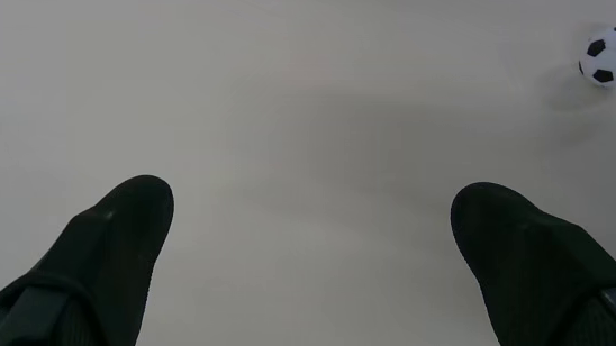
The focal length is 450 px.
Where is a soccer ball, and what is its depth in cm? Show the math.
Position in the image: (612, 56)
Edge pixels: (609, 27), (609, 87)
Apparent size = 87 - 27 = 60 px
True size ~ 2.3 cm
Distance = focal length * true size / apparent size = 450 * 2.3 / 60 = 17.2 cm
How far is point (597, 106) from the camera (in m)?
0.180
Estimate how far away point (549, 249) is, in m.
0.071
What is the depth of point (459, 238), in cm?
10.2
